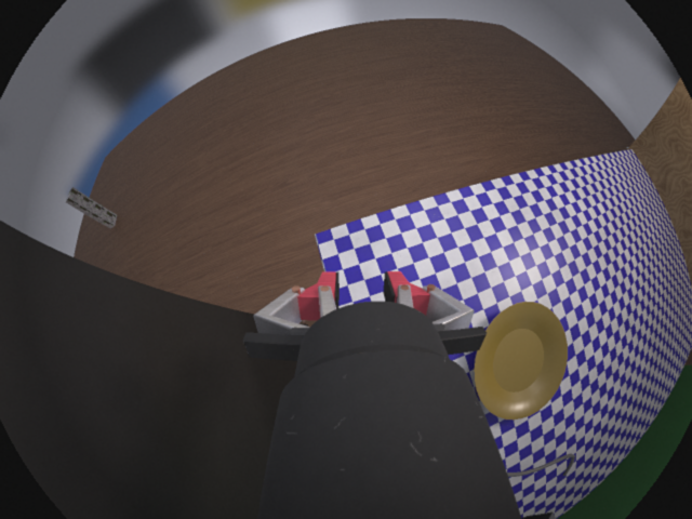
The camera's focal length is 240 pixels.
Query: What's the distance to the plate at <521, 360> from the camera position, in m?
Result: 0.220 m.
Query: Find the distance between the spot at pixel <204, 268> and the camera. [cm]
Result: 142.8 cm.
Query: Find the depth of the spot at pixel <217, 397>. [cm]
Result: 37.8 cm.
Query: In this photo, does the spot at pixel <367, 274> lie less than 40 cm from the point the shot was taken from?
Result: Yes.
